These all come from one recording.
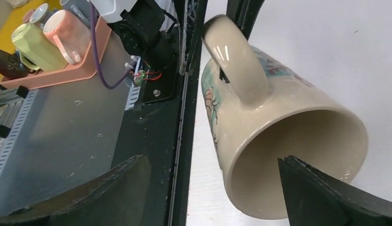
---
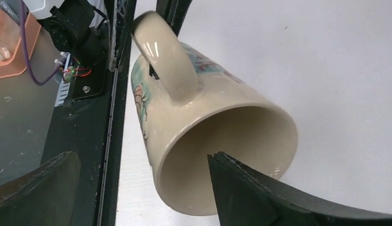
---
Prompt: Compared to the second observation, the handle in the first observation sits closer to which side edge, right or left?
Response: Right.

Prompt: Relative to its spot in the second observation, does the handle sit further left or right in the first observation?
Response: Right.

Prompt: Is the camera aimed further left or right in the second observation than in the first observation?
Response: Right.

